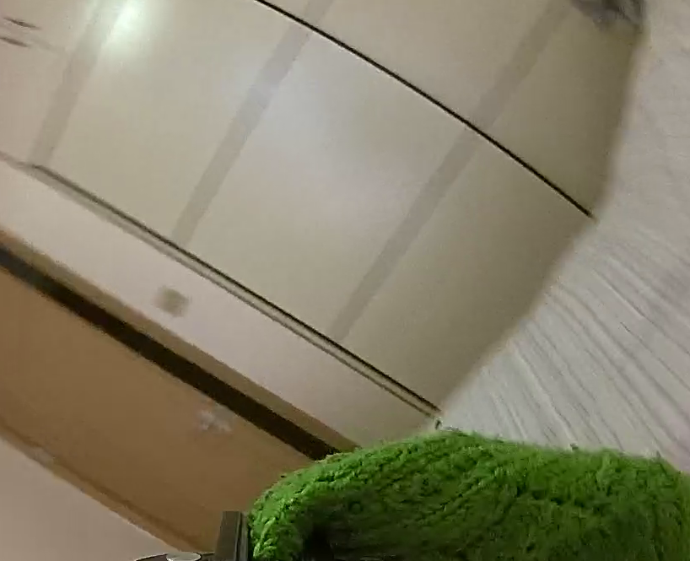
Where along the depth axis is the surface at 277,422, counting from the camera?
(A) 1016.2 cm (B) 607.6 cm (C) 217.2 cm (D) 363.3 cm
C
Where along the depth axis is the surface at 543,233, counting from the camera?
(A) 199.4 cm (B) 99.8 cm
A
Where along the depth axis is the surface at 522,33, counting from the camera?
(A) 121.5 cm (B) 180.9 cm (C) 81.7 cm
B
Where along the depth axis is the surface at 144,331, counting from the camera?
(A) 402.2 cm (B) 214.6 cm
B
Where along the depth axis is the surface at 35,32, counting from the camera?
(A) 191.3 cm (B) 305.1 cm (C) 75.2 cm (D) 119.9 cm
A
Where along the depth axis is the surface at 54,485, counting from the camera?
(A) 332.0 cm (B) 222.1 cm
B
